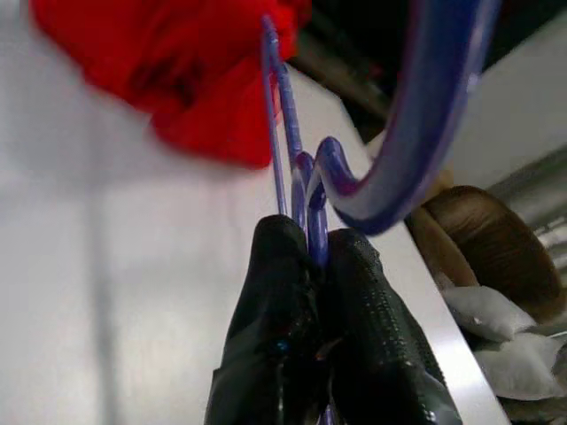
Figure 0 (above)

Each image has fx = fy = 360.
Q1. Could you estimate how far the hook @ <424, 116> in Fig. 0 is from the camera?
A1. about 2.5 inches

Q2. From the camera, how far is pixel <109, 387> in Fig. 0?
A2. about 6.8 inches

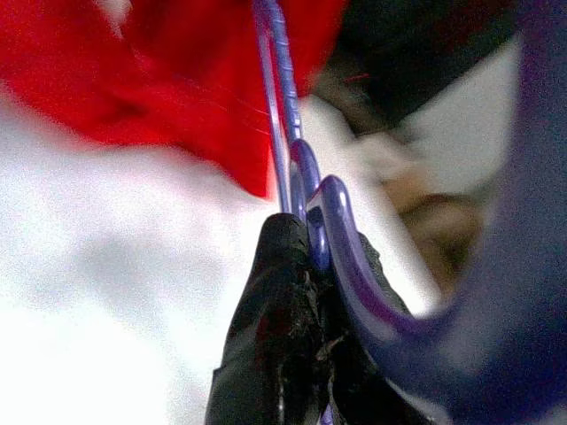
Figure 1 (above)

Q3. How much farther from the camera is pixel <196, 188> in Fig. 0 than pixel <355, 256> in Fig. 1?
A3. 8.7 inches

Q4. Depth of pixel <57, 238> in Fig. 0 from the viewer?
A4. about 7.7 inches

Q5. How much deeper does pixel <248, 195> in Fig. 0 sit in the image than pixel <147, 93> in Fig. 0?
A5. about 1.8 inches

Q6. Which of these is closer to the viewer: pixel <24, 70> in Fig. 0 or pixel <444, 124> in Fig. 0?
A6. pixel <444, 124> in Fig. 0

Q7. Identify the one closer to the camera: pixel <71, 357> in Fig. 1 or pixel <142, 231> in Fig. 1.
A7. pixel <71, 357> in Fig. 1

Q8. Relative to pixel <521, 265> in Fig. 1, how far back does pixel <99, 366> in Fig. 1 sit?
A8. about 3.1 inches

